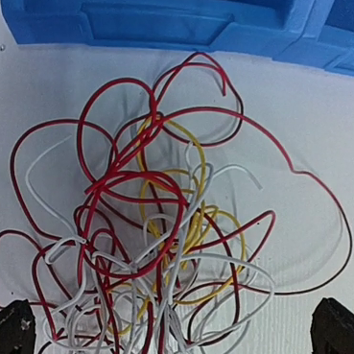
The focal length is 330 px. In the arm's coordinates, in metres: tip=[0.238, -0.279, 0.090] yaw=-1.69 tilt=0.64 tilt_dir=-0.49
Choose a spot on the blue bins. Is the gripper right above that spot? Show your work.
Blue bins: at (164, 18)
Going straight down, the gripper lands at: (137, 278)
Gap right in the picture ~ 0.006 m
Gap up in the picture ~ 0.128 m
Picture right, in the arm's axes = (cos(yaw), sin(yaw)) = (cos(-1.69), sin(-1.69)) = (-0.119, -0.993)
Picture up, in the arm's axes = (-sin(yaw), cos(yaw)) = (0.993, -0.119)
Move = gap right * picture right + gap up * picture up = 0.006 * (-0.119, -0.993) + 0.128 * (0.993, -0.119) = (0.126, -0.021) m
New position = tip + move = (0.238, -0.279) + (0.126, -0.021) = (0.364, -0.300) m
Length of the move = sqrt(0.126**2 + (-0.021)**2) = 0.128 m
Lined up (within 0.02 m)? 0.128 >= 0.02, so no
